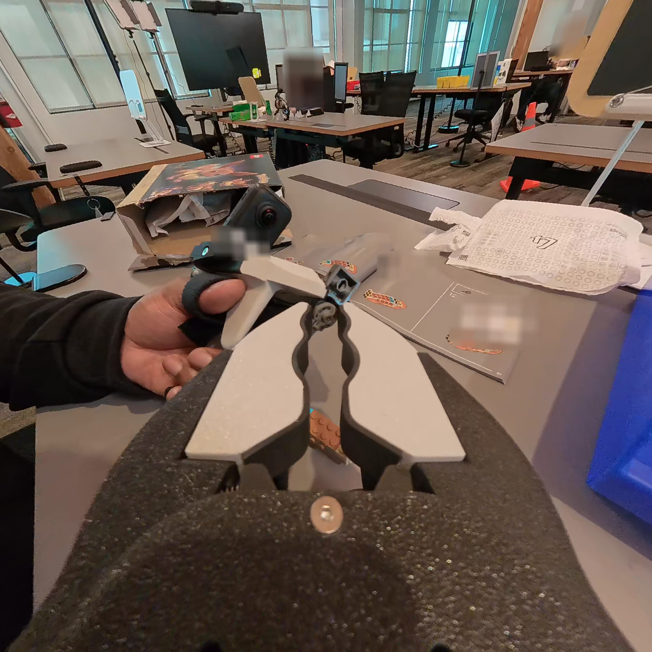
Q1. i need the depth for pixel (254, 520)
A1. Looks like 49 mm.

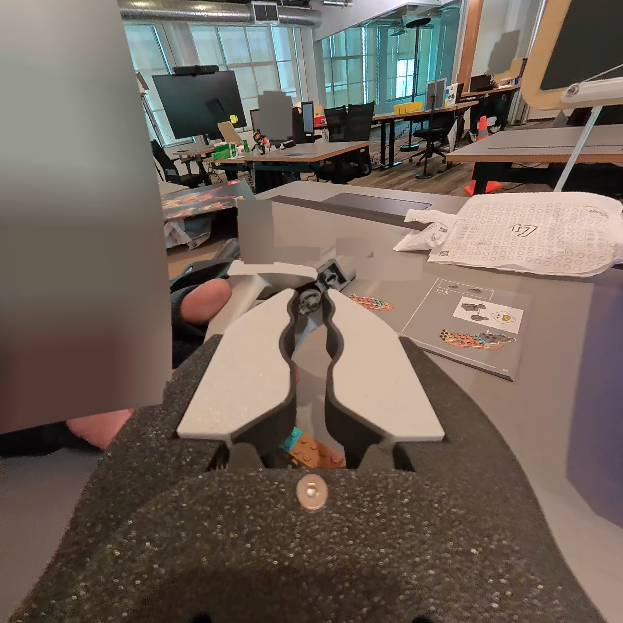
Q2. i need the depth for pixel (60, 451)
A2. Looks like 218 mm.

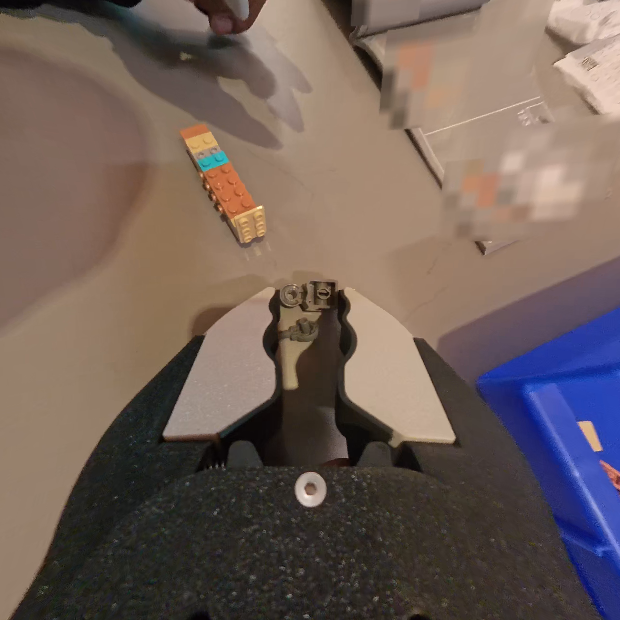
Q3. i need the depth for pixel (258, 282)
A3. Looks like 152 mm.

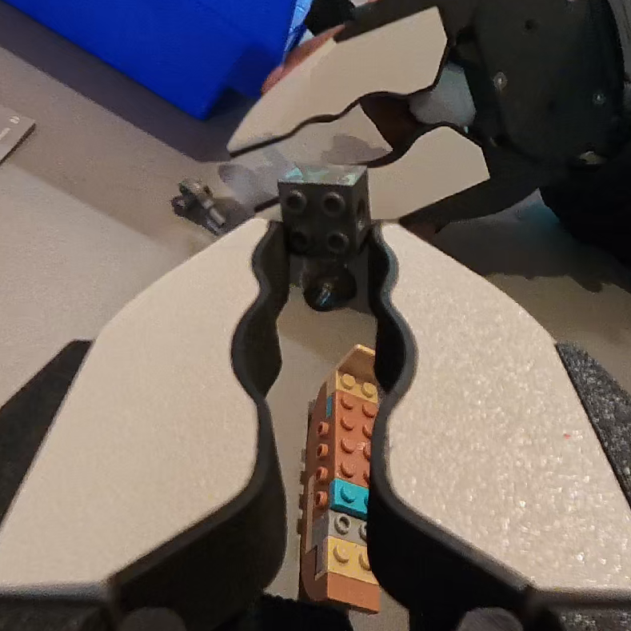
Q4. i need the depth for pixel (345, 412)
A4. Looks like 202 mm.

